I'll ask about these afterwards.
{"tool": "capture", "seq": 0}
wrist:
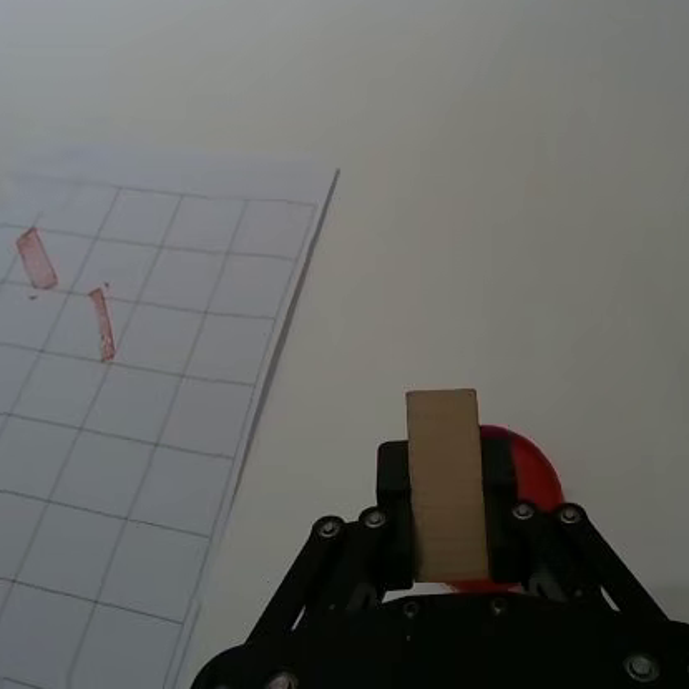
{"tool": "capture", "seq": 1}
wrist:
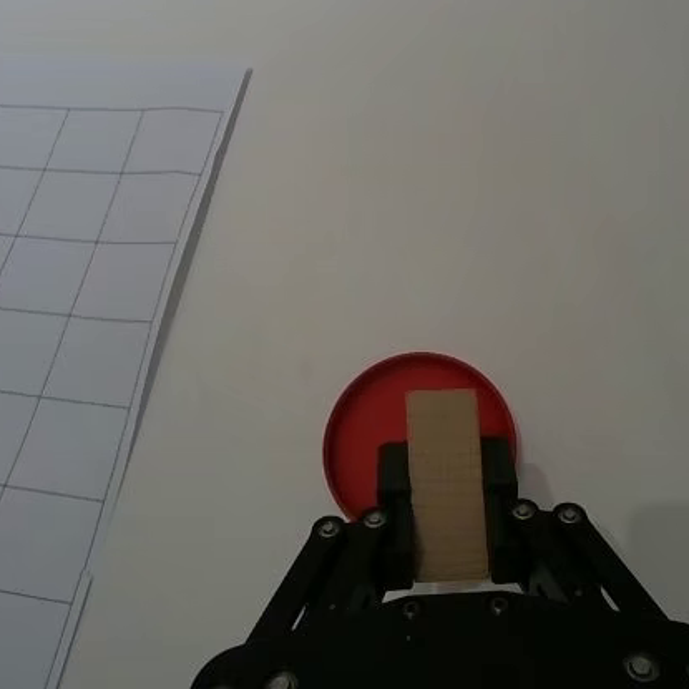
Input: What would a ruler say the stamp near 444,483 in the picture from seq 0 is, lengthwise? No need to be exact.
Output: Around 5 cm
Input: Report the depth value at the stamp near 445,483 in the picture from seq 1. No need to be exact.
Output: Around 16 cm
